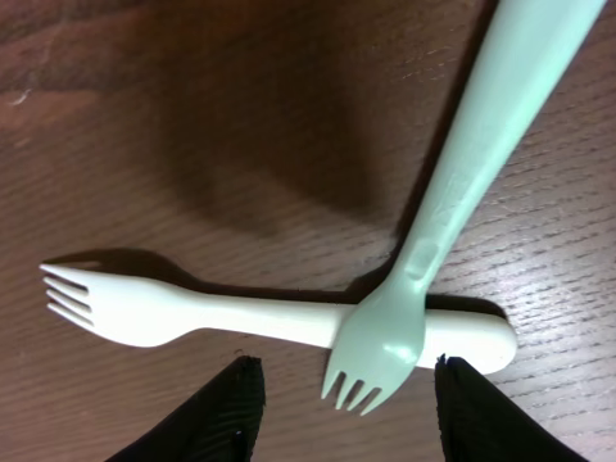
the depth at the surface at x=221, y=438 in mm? I'd say 71 mm.
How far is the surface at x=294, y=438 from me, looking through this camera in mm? About 164 mm from the camera.
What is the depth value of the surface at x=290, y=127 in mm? I'd say 119 mm.
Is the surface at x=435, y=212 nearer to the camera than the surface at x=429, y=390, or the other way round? The surface at x=435, y=212 is closer.
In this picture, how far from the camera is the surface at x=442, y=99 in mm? 110 mm or so.
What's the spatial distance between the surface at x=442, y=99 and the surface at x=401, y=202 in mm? That's roughly 31 mm.
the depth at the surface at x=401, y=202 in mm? Approximately 122 mm.
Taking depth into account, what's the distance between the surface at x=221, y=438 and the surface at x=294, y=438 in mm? About 104 mm apart.
